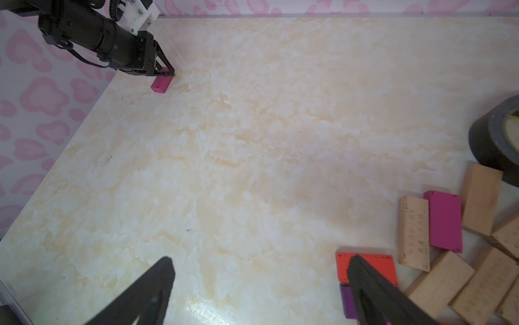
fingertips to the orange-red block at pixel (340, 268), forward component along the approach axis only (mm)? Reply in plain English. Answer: The gripper's remaining advance to be level with the orange-red block at pixel (340, 268) is 82 millimeters.
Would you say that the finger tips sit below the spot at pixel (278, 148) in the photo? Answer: Yes.
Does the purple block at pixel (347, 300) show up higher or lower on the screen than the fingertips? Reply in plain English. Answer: In the shot, the purple block at pixel (347, 300) appears lower than the fingertips.
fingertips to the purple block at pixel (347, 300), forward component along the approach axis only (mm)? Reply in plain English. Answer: The gripper's remaining advance to be level with the purple block at pixel (347, 300) is 58 millimeters.
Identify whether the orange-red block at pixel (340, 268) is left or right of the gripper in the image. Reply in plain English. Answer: The orange-red block at pixel (340, 268) lies to the gripper's right.
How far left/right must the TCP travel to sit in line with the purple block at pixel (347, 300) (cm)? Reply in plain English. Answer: The lateral shift required before the jaws line up with the purple block at pixel (347, 300) is 10 centimeters to the right.
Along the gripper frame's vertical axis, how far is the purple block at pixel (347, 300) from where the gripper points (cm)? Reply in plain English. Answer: The TCP, moving up or down in the tool frame to center on the purple block at pixel (347, 300), needs to go 14 centimeters down.
